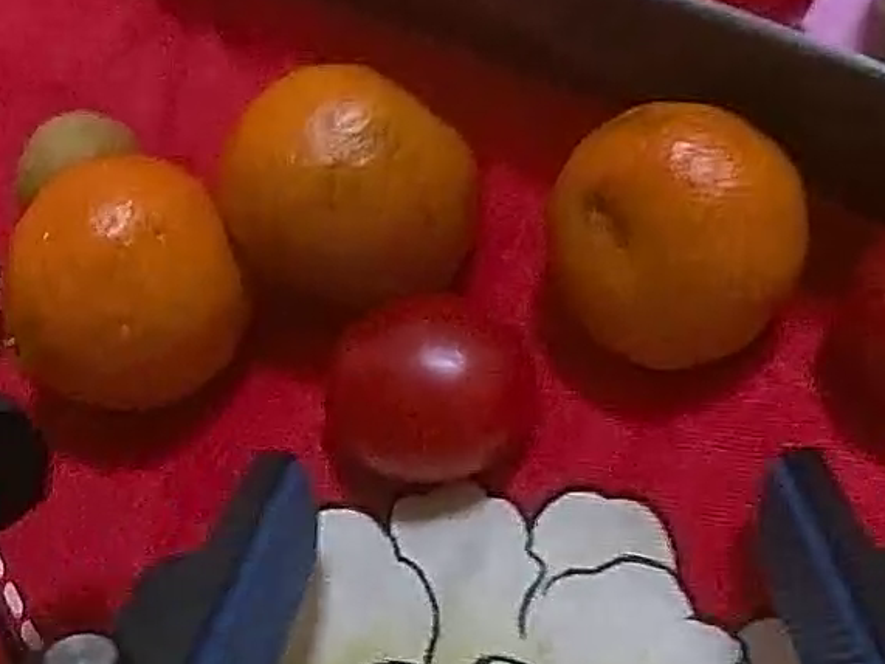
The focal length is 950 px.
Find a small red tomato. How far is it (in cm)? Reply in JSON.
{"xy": [428, 385], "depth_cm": 13.0}
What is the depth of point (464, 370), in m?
0.131
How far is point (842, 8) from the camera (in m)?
0.169
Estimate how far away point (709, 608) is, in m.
0.124
